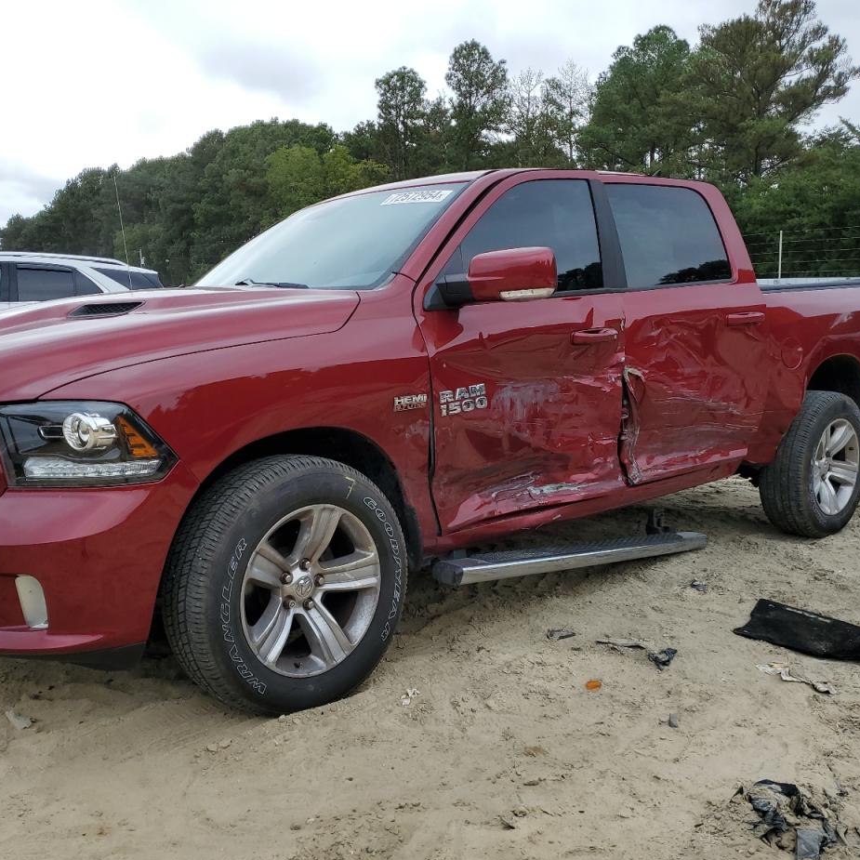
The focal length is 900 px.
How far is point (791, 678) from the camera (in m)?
3.29
